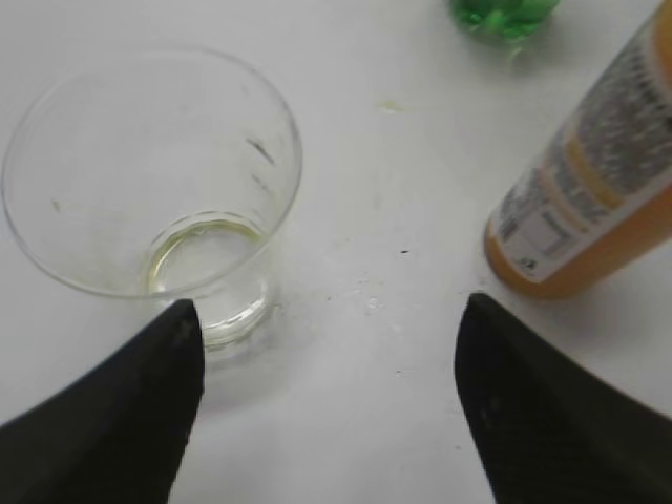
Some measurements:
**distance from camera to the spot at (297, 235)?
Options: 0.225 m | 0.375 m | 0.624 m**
0.225 m

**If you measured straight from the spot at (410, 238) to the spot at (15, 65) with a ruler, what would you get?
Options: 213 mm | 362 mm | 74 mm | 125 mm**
213 mm

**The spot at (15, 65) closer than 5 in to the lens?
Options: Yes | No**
No

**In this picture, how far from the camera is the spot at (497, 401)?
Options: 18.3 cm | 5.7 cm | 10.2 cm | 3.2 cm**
10.2 cm

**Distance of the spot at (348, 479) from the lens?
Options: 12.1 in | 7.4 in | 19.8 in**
7.4 in

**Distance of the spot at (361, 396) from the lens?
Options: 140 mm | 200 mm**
200 mm

